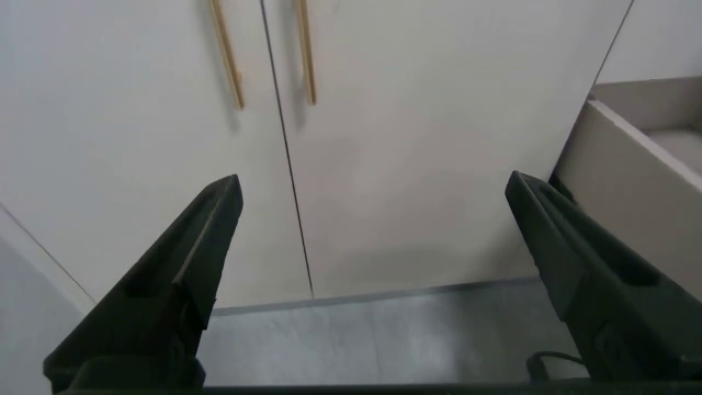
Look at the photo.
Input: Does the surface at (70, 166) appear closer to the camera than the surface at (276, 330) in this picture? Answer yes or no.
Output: yes
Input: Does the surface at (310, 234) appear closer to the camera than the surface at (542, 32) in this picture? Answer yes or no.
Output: no
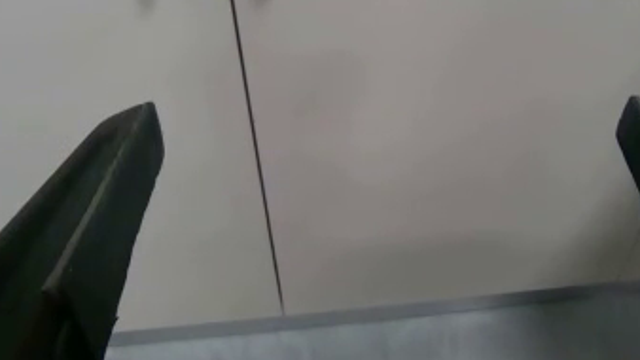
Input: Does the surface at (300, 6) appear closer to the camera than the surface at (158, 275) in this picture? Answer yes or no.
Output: yes
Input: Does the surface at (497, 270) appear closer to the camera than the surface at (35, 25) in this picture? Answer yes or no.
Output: no
